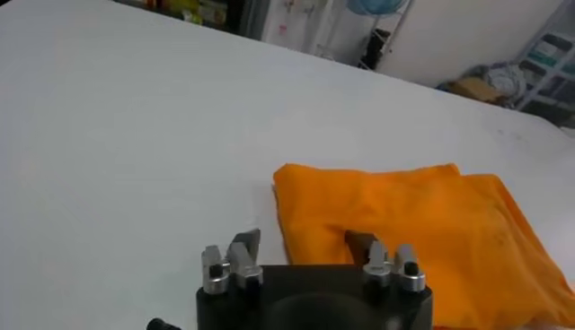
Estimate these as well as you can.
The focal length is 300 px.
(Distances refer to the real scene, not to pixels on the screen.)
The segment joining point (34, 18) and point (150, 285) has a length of 15.5 inches.
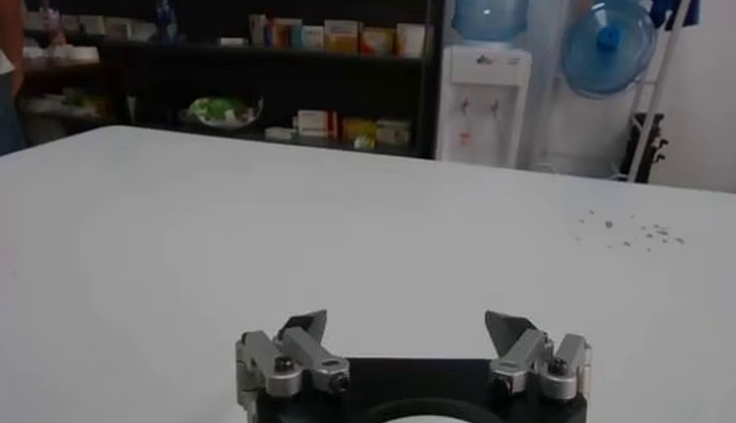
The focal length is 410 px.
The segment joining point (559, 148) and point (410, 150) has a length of 25.6 inches.
